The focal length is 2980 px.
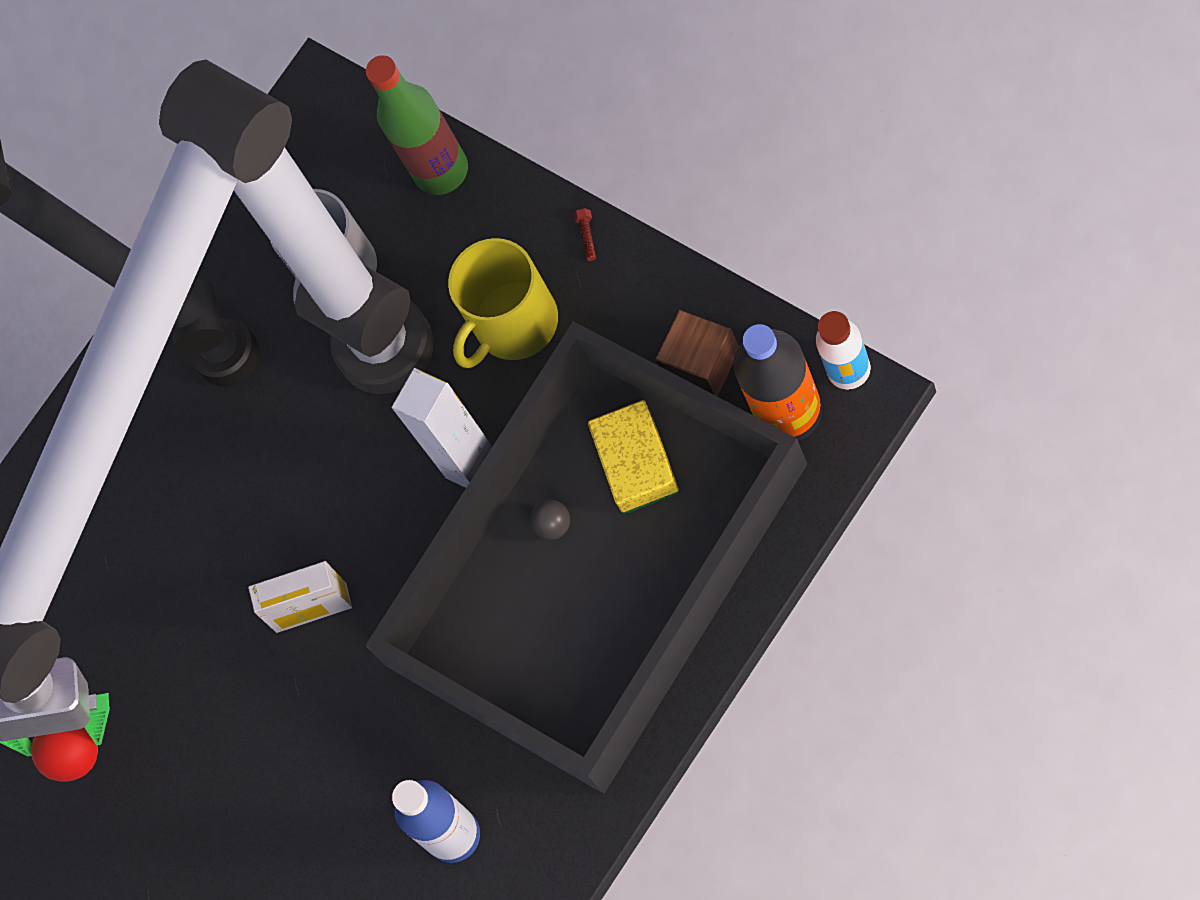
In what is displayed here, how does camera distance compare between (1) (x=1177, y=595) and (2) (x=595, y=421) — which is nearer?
(2) (x=595, y=421)

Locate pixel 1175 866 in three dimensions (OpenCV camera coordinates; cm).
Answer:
(66.1, 47.9, 342.9)

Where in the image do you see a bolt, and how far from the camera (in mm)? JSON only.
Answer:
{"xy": [584, 221], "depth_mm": 3051}

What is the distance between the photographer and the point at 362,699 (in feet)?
9.64

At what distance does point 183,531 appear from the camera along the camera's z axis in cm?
303.9

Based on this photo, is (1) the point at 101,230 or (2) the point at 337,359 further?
(2) the point at 337,359

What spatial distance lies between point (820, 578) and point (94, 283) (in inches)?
42.18

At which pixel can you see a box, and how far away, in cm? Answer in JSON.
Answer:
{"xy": [442, 426], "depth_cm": 283.7}

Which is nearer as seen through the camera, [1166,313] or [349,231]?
[349,231]

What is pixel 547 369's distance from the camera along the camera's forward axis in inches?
115.53

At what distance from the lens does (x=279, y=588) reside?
2.92 metres

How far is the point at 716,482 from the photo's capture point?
293.6 cm

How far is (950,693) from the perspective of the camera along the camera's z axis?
3.55m

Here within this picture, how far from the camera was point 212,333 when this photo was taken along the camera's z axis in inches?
117.04

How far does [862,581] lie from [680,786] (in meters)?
0.33

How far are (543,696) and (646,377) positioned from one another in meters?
0.33

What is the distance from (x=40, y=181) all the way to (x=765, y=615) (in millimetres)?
1571

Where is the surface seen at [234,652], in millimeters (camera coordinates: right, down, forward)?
(-365, 202, 2983)

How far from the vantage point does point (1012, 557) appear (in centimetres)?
359.2
